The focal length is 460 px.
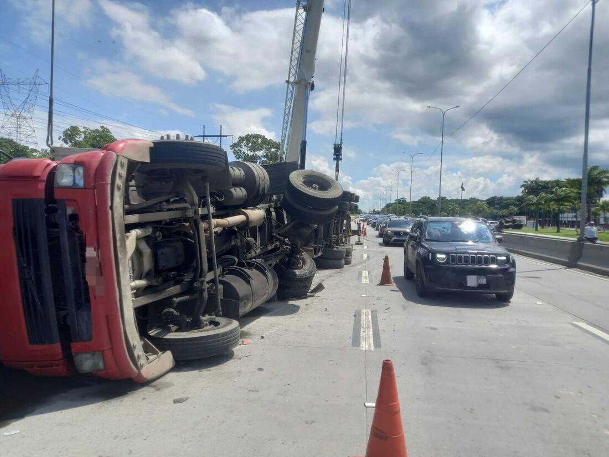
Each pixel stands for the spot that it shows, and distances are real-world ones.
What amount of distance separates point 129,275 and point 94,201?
74cm

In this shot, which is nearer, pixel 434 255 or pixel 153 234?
pixel 153 234

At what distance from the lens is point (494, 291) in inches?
350

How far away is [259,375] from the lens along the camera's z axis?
15.9 feet

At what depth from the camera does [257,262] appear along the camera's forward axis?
761 centimetres

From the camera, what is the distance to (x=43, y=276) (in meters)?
4.04

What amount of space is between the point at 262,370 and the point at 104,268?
2.03 meters

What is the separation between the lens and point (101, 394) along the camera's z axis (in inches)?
169

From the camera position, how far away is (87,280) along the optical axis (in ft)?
12.9

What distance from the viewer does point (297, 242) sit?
9.29m

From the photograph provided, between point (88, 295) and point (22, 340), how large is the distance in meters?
0.71

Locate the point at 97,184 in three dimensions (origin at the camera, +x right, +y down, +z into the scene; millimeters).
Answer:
(-1775, -375, 3947)

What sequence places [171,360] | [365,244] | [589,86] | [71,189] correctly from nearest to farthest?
[71,189], [171,360], [589,86], [365,244]

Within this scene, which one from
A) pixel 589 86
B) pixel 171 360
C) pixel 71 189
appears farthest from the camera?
pixel 589 86

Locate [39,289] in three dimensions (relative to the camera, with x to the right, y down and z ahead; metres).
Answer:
(-2.36, 0.54, 4.09)

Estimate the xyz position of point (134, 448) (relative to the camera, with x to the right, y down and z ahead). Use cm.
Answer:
(-124, 161, 337)

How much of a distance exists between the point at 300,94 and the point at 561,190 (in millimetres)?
57271

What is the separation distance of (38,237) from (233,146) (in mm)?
37434

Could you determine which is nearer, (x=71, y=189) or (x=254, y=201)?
(x=71, y=189)

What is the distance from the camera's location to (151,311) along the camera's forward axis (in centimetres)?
526

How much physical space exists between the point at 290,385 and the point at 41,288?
8.15 ft

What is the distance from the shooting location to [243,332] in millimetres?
6559

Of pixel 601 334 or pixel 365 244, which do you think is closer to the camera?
pixel 601 334
